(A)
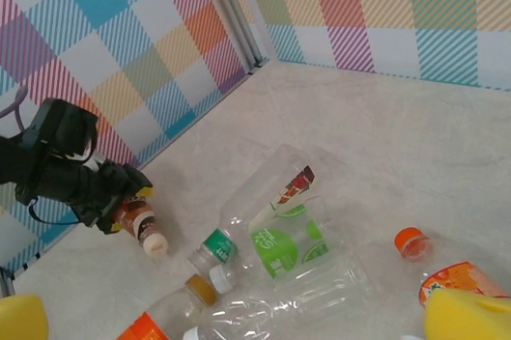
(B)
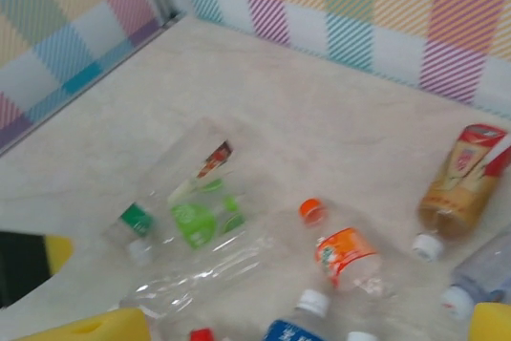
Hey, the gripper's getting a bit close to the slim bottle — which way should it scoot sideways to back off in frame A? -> right
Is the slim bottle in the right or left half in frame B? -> right
